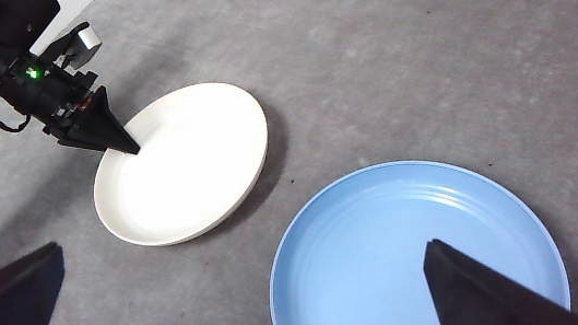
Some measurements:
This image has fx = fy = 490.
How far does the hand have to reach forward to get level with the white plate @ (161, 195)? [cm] 34.1
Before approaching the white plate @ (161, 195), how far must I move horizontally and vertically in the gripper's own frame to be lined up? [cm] left 8.4; down 16.2
